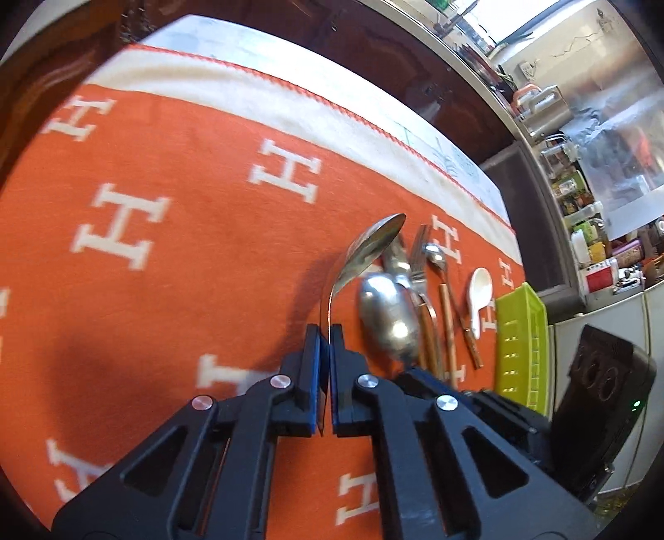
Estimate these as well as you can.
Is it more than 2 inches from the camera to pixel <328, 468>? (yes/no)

yes

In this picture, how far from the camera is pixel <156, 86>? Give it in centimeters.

about 12.9 centimeters

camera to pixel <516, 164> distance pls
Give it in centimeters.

about 70.9 centimeters

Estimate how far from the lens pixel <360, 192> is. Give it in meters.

about 0.192 meters

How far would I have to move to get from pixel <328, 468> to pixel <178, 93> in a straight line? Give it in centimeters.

about 26.7 centimeters

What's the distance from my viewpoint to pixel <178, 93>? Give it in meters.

about 0.137 meters

